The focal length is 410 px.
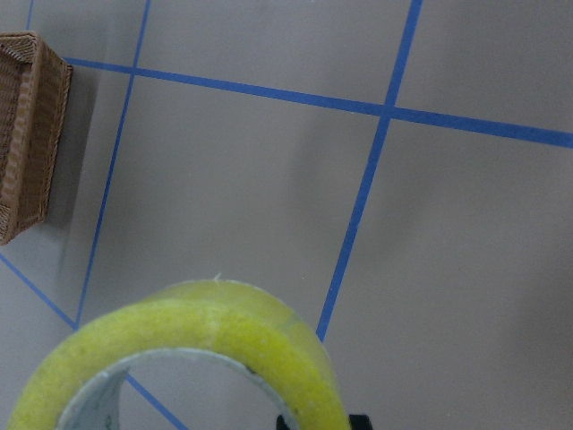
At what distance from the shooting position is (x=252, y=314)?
4.99 inches

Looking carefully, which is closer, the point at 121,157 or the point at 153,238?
the point at 153,238

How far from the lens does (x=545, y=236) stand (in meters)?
0.285

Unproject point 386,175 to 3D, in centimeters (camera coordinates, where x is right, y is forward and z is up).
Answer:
(8.6, 35.5, 3.3)

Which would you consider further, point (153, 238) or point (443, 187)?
point (153, 238)

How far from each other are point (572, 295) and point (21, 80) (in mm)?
920

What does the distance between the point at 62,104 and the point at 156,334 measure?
0.684 metres

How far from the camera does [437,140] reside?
13.08 inches

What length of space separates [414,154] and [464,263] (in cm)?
9.6

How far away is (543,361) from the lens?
0.281m

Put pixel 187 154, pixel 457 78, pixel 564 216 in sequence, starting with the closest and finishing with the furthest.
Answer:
pixel 564 216
pixel 457 78
pixel 187 154

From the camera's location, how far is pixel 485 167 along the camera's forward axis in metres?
0.310

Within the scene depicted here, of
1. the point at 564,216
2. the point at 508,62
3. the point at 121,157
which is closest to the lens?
the point at 564,216

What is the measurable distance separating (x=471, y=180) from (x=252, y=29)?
0.288 meters

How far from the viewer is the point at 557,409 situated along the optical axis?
0.274m

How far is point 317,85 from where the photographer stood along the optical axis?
402mm

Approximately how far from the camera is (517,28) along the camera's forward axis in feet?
0.995

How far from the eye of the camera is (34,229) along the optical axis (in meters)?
0.732

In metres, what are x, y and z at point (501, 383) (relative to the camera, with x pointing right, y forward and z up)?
(0.154, 0.294, -0.122)

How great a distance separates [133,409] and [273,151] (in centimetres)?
38.8

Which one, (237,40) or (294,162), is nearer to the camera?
(294,162)

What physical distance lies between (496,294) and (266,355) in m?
0.245

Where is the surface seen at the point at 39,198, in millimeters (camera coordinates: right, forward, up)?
(-411, 686, 25)
